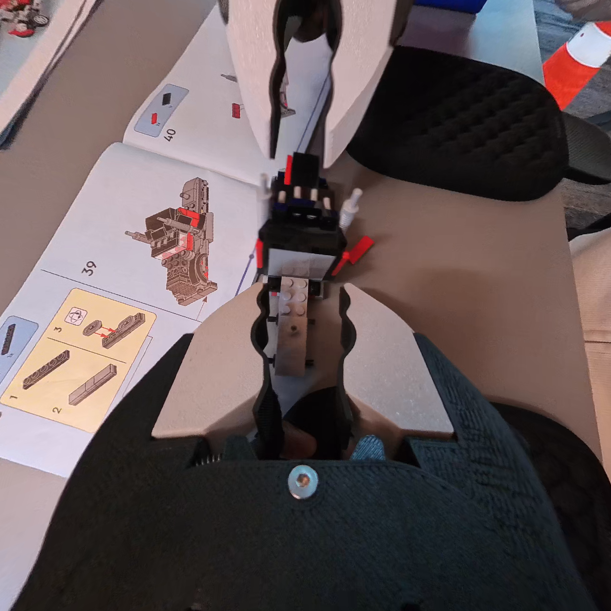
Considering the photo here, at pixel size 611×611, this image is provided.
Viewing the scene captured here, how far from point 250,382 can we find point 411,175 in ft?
0.645

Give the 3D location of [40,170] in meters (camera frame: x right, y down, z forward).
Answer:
(-0.179, -0.091, 0.173)

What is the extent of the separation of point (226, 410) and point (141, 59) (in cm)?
29.2

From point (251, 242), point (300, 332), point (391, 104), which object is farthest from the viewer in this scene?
point (391, 104)

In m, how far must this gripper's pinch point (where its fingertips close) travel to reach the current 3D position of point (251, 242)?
0.056

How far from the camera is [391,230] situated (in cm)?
18.6

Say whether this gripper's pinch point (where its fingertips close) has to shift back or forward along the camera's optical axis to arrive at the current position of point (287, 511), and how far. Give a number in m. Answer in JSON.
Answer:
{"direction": "back", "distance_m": 0.098}

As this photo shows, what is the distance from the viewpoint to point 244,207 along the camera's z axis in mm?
179

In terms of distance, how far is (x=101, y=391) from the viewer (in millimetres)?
140

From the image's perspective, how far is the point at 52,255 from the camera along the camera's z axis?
15.8 centimetres

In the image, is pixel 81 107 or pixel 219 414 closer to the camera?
pixel 219 414

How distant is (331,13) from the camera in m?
0.153

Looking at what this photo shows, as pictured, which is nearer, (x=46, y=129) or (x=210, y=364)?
(x=210, y=364)

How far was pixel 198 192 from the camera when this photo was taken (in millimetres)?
180

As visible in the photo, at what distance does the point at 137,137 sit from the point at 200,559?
244 mm

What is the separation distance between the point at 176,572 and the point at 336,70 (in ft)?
0.566

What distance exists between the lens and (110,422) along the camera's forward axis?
64 mm

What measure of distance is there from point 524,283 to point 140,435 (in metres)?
0.236

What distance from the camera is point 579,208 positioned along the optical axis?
1156 mm

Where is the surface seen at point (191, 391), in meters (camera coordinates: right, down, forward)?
(-0.032, 0.024, 0.072)

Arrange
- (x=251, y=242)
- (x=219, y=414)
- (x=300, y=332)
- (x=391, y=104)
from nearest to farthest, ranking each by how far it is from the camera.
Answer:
(x=219, y=414), (x=300, y=332), (x=251, y=242), (x=391, y=104)

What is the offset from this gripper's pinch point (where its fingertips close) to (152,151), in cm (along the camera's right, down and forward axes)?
(-11.0, -10.2, 4.2)

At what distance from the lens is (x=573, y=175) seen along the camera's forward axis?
34.3 centimetres

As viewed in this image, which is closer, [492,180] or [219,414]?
[219,414]

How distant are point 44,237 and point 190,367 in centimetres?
16.4

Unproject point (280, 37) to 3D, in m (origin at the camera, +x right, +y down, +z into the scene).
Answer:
(-0.012, -0.127, 0.121)

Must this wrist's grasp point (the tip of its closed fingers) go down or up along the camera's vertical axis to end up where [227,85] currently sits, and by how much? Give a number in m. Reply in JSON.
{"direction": "up", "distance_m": 0.171}
